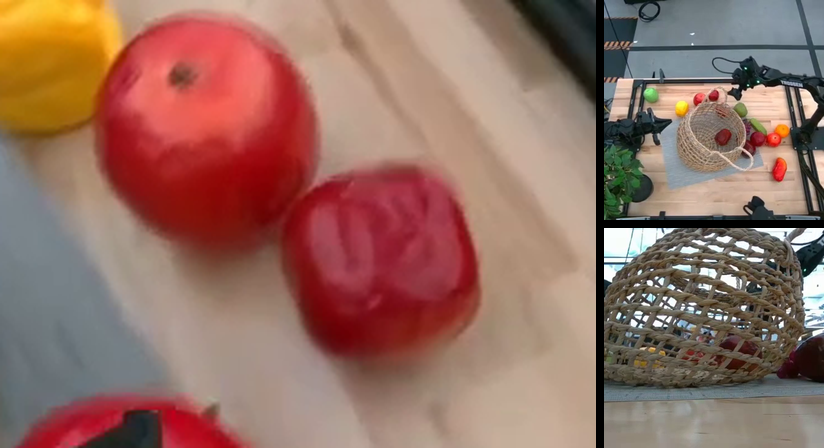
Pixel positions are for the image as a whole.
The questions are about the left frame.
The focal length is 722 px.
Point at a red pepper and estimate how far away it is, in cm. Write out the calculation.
Position in the image: (381, 257)
Opposite edges: (349, 173), (413, 351)
Size in the image = sqrt((413 - 349)^2 + (351 - 173)^2) = 189 px
True size: about 5.8 cm
Distance = focal length * true size / size in the image = 722 * 5.8 / 189 = 22.2 cm
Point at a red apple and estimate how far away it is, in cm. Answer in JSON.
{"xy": [205, 128], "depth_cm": 22.6}
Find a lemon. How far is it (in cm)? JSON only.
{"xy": [23, 23], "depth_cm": 27.8}
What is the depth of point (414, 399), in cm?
23.9
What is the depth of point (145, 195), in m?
0.236
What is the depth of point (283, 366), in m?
0.254
